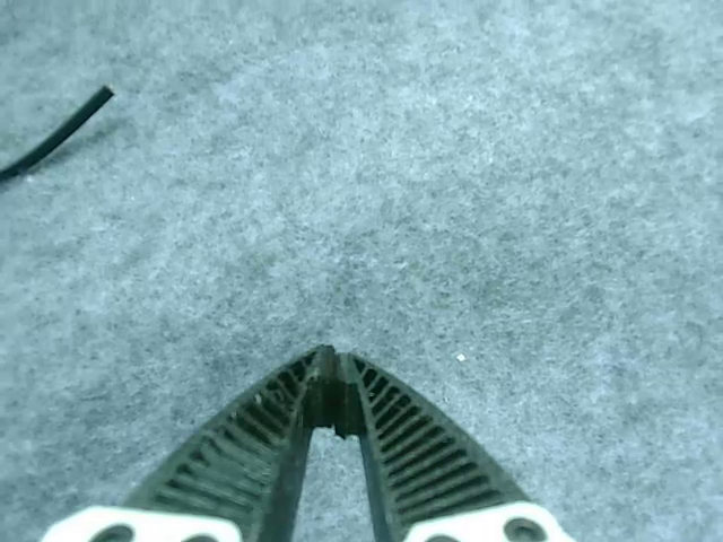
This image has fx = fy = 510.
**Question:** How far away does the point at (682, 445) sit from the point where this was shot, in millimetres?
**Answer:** That's 146 mm.

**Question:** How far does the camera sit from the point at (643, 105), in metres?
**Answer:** I'd estimate 0.179 m.

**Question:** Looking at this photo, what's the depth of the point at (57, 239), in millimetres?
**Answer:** Around 156 mm.

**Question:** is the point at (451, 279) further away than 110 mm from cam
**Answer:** Yes

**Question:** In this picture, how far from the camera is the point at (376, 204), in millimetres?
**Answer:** Looks like 164 mm.

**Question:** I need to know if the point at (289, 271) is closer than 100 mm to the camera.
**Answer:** No

